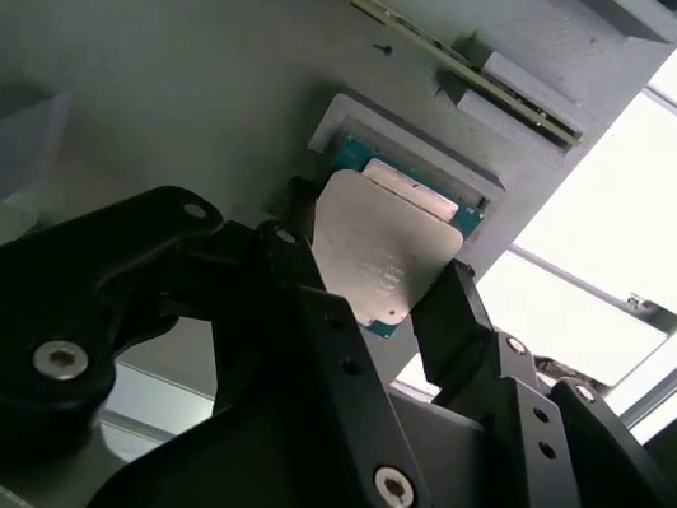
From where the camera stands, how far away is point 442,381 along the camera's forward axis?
131 millimetres

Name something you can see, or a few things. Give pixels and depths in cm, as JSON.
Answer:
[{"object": "cpu", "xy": [388, 251], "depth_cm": 14.8}]

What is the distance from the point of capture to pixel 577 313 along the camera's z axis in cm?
18.9

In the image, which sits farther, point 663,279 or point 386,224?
point 663,279

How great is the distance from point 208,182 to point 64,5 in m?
0.060

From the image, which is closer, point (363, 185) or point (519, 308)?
point (363, 185)

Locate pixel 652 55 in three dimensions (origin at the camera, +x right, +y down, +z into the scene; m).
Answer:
(0.086, -0.054, 0.137)

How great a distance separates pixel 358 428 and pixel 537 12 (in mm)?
120

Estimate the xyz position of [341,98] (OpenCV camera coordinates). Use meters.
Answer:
(0.001, -0.041, 0.135)

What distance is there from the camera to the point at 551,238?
17.4 cm

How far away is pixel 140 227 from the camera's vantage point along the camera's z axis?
96 mm

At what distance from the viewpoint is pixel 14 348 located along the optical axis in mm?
62

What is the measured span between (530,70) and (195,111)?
0.316 ft

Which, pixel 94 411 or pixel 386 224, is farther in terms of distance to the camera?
pixel 386 224

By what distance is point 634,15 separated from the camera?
11.3 cm

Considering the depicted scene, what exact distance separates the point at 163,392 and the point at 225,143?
0.391ft

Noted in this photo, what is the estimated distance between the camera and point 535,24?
0.443 feet

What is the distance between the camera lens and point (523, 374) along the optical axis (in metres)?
0.111
